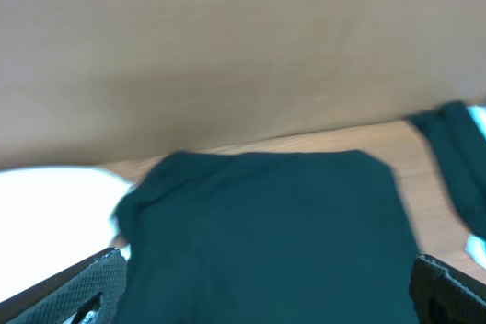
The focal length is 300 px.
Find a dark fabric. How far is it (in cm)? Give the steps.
Location: (270, 236)
Opposite edges: (128, 239), (413, 236)
Span in pixels = sqrt((413 - 128)^2 + (239 - 236)^2) = 285 px
Physical span: about 58.8 cm
Distance from the camera = focal length * physical span / span in pixels = 300 * 58.8 / 285 = 61.9 cm
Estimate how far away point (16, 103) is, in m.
0.433
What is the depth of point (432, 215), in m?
0.697
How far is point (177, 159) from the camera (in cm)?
66.9
